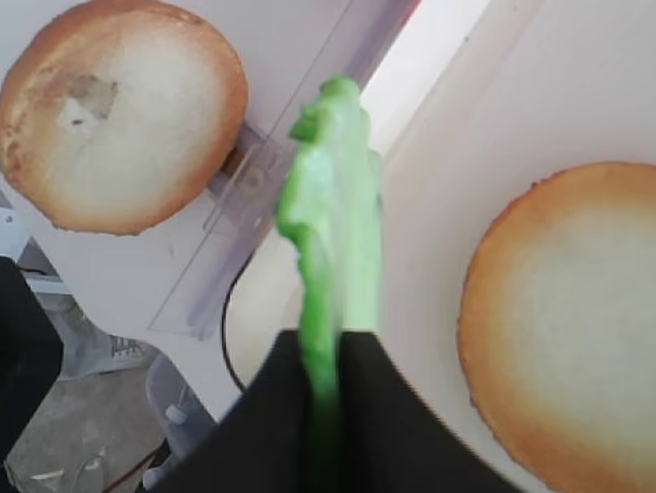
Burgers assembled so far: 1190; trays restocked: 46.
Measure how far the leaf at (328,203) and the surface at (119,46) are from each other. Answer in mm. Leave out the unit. 150
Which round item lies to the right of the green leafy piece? A bun half with a browned edge lies to its right.
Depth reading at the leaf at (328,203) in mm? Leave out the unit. 110
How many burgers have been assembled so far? 1190 burgers
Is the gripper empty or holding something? It is holding a green leafy piece.
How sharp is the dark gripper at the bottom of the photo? Blurry and out of focus
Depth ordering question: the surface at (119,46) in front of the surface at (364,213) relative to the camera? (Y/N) N
